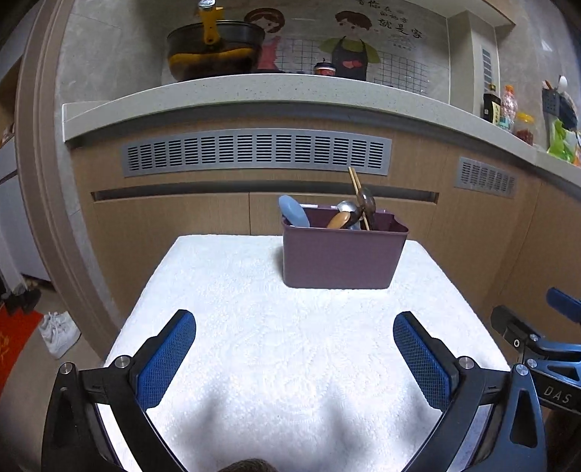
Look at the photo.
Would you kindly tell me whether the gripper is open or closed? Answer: The gripper is open.
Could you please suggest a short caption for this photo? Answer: A robot gripper reaches toward a utensil bin on a white table.
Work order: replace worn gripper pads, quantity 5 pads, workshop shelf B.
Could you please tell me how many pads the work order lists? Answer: 5 pads
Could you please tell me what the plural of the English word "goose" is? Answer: The plural of "goose" is "geese".
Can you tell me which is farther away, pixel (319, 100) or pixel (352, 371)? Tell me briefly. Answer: Looks like pixel (319, 100).
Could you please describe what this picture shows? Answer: A robot gripper faces a white table holding a purple bin of utensils, with a curved counter behind it that has a pot and some bottles on top.
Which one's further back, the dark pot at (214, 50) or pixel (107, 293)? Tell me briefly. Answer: Pixel (107, 293) lies farther out.
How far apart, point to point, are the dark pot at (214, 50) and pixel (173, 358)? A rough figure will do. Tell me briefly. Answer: 662 millimeters or so.
